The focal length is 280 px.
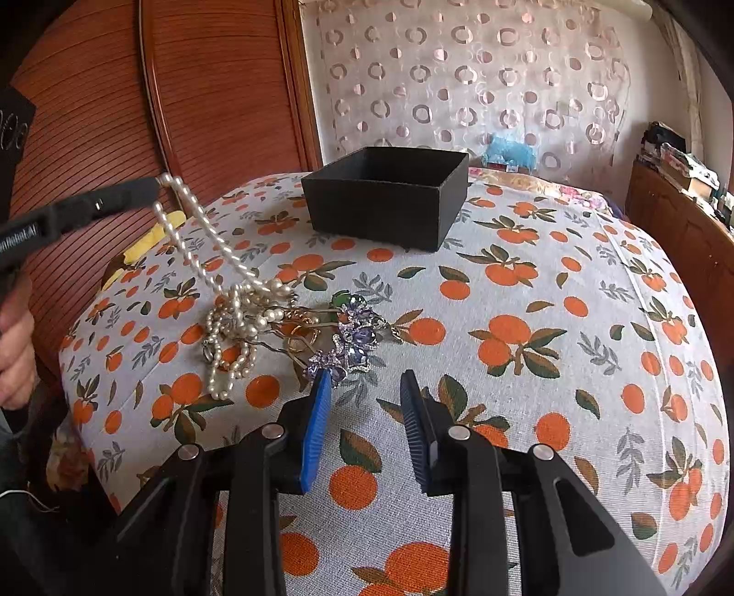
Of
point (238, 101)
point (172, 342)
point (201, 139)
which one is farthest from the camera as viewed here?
point (238, 101)

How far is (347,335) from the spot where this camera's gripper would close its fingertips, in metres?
0.040

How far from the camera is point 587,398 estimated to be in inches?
4.50

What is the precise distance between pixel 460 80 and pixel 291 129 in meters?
1.236

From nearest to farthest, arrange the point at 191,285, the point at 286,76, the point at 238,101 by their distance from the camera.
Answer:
1. the point at 191,285
2. the point at 238,101
3. the point at 286,76

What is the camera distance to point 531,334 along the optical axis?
15.2 centimetres

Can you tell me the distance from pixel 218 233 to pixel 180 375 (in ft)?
0.714

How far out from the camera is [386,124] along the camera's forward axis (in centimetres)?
179.7

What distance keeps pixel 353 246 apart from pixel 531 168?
188.1 centimetres

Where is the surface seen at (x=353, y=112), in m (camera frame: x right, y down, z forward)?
(-0.091, -1.539, 1.811)

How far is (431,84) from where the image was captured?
1.454 metres

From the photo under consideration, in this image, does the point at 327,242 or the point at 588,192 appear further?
the point at 588,192

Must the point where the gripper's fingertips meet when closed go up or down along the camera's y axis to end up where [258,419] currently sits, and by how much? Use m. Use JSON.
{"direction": "down", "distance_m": 0.021}

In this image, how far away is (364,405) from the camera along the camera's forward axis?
0.443 ft

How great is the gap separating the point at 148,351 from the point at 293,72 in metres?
1.408

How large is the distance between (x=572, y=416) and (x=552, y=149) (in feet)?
6.832

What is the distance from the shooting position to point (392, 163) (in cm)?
30.2

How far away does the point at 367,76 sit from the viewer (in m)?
1.560

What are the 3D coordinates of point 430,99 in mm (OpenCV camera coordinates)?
(455, -1472, 1542)

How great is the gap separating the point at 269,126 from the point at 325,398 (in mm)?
1283

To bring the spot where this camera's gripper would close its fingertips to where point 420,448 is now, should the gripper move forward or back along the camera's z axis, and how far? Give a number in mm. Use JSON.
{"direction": "back", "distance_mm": 52}

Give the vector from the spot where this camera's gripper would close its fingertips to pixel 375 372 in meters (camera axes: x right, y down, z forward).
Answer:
(0.005, -0.003, 0.020)

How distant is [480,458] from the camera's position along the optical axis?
64mm

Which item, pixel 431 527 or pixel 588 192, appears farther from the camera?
pixel 588 192

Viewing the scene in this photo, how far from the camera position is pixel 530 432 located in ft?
0.363

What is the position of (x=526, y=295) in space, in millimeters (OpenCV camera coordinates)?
(114, -10, 177)

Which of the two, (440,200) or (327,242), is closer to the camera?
(440,200)
